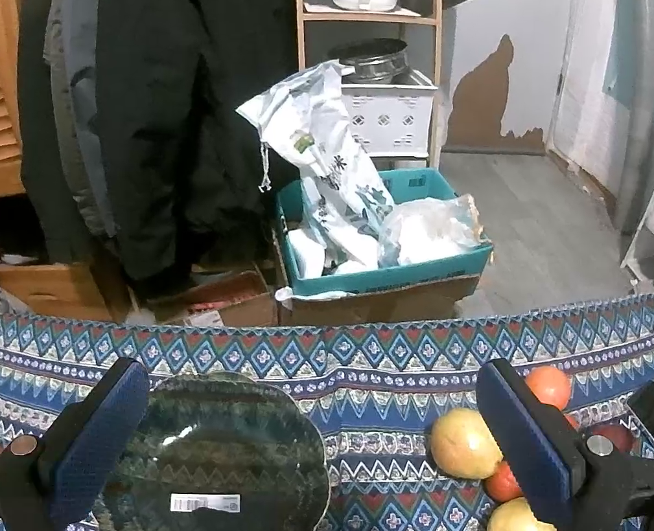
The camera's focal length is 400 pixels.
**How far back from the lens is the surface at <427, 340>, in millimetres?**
487

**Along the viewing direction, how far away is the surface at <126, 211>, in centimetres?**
57.7

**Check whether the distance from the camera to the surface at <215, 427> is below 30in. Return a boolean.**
True

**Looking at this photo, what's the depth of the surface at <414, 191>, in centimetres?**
85.2

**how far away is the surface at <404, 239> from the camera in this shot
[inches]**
26.9

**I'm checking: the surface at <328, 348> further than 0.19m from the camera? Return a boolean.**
True

